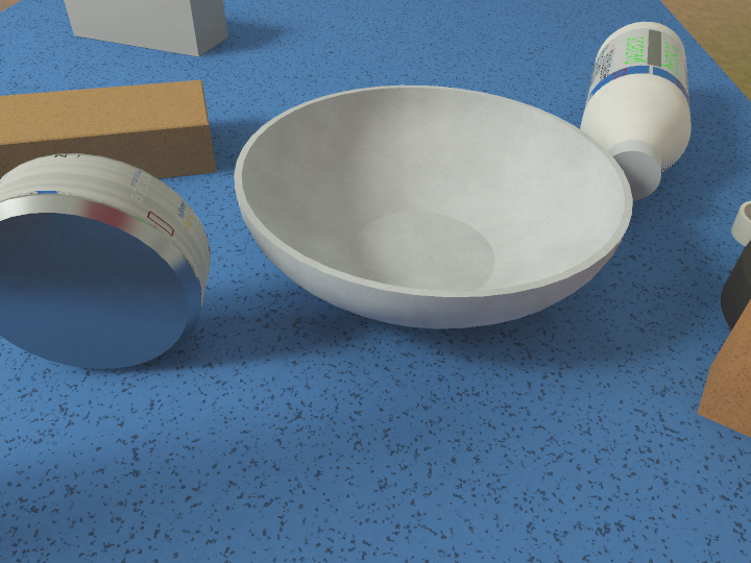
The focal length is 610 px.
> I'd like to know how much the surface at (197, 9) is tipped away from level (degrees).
90
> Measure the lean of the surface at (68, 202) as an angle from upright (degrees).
45
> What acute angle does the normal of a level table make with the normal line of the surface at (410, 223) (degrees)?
0
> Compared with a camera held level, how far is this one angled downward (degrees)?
41
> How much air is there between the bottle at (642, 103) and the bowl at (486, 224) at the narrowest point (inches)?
0.7
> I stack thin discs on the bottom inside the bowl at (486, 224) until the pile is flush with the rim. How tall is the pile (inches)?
2.0
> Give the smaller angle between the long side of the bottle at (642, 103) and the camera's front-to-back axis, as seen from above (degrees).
18
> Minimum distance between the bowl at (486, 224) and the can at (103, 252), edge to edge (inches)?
0.7
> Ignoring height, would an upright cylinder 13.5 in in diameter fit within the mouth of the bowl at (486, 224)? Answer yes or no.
no
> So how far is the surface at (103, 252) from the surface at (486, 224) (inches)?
7.7
